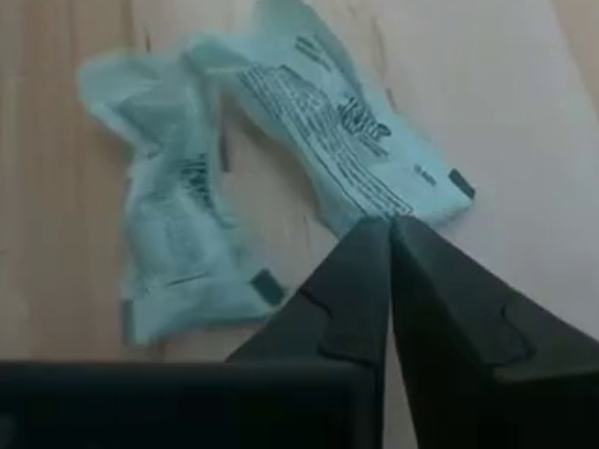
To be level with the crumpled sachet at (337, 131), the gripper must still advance 0.017 m.
